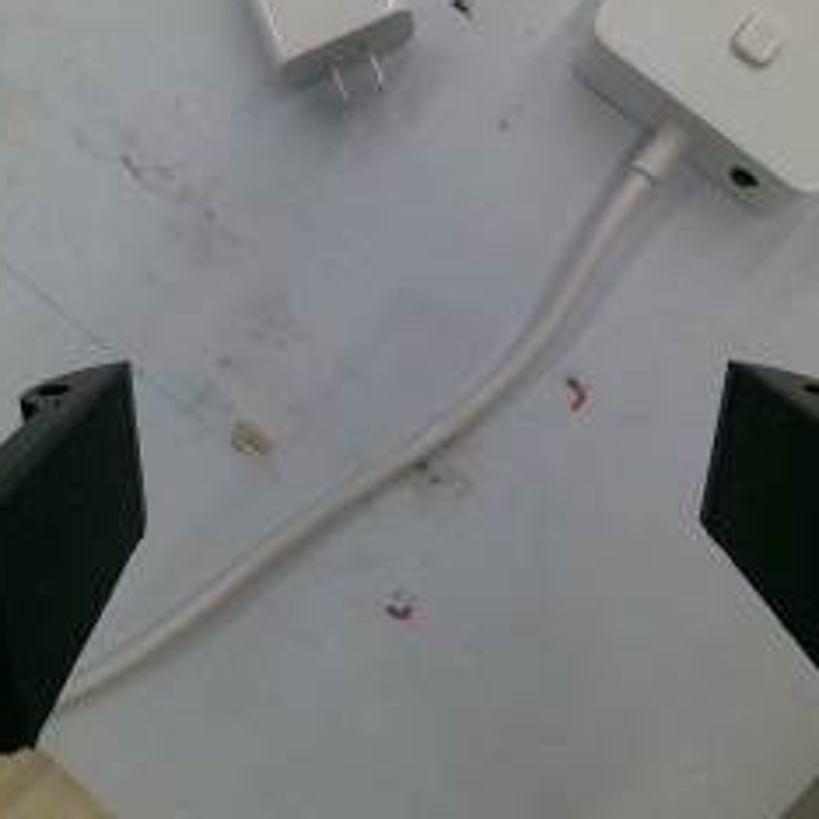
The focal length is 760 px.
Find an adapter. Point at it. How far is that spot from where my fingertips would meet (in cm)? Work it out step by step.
Where the fingertips would meet: pixel (422, 449), depth ≈ 11.4 cm
Adapter: pixel (327, 22), depth ≈ 23.1 cm
Ahead = object depth − fingertip depth = 23.1 − 11.4 = 11.7 cm
Right of the fingertips ≈ -1.9 cm
Down from the fingertips ≈ -12.2 cm
Total distance = √(ahead² + right² + down²) = √(11.7² + (-1.9)² + (-12.2)²) = 17.0 cm
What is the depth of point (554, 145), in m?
0.25
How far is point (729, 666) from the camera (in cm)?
25.3
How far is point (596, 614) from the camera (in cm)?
25.7
